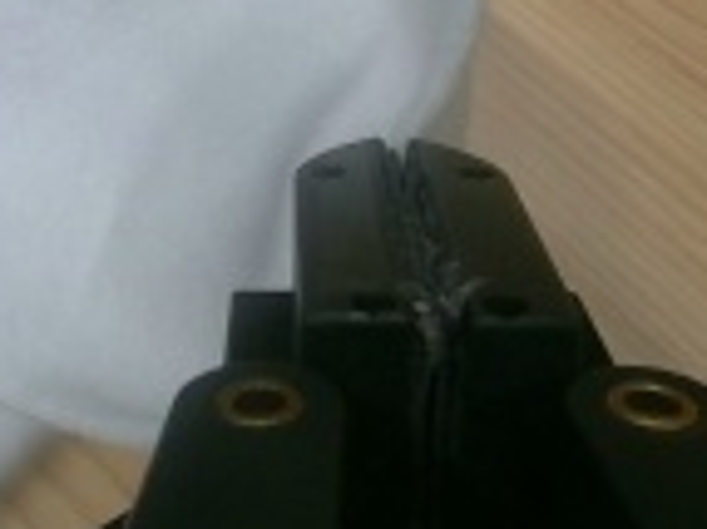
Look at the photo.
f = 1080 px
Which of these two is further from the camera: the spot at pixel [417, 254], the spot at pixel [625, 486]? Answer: spot at pixel [417, 254]
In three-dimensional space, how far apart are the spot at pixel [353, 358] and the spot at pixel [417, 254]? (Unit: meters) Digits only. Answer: 0.013
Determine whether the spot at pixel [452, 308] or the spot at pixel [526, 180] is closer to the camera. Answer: spot at pixel [452, 308]
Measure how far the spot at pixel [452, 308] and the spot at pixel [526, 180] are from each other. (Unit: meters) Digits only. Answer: 0.099
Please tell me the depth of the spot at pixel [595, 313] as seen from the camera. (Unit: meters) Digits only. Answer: 0.167
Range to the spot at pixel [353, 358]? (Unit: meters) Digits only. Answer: 0.077
